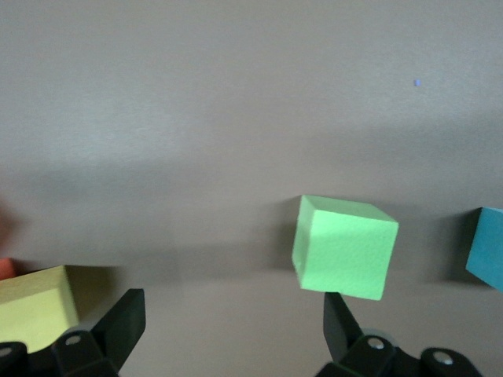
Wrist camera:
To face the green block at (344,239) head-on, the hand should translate 7.3cm to the right and 2.5cm up.
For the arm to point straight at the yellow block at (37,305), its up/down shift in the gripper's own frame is 3.5cm down.
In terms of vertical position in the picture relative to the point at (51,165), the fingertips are further down.
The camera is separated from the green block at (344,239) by 21.2cm.
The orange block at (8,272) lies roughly 26.4cm from the fingertips.
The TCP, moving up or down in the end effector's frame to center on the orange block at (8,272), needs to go 2.8cm down.
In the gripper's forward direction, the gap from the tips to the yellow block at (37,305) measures 7.3cm.
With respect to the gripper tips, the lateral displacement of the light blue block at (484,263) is 20.2cm to the right.
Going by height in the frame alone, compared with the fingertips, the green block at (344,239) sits higher.
